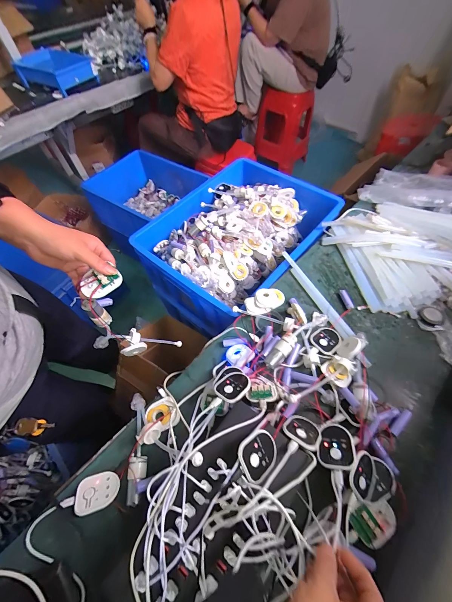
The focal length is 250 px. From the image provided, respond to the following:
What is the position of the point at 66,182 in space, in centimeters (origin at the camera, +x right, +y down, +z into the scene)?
(-147.4, -110.0, 228.9)

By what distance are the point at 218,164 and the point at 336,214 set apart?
0.956 meters

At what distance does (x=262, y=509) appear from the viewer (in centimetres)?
26.7

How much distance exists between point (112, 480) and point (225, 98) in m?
1.565

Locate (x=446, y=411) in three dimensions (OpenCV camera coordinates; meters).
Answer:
(0.368, 0.185, 0.412)

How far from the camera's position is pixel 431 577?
0.382 metres

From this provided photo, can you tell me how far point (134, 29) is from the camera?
4.786 feet

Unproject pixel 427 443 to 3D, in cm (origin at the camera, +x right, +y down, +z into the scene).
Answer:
(32.4, 23.0, 39.6)

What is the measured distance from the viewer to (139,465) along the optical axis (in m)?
0.377

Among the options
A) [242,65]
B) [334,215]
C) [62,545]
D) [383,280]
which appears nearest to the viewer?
[62,545]

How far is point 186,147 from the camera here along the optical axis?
4.707ft

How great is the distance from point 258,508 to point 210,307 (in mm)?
433

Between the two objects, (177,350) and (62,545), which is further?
(177,350)

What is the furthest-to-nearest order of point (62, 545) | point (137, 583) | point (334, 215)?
point (334, 215), point (62, 545), point (137, 583)

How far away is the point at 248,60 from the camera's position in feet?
6.138

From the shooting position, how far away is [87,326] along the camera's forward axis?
111.7 cm

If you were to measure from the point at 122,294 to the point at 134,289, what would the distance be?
8.0cm

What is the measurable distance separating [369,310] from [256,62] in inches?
82.28

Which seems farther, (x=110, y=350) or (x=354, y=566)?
(x=110, y=350)

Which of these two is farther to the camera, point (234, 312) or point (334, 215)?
point (334, 215)

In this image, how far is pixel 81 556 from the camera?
33.5cm

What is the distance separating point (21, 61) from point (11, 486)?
182.6cm

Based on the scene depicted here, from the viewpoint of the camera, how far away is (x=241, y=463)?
0.991 feet
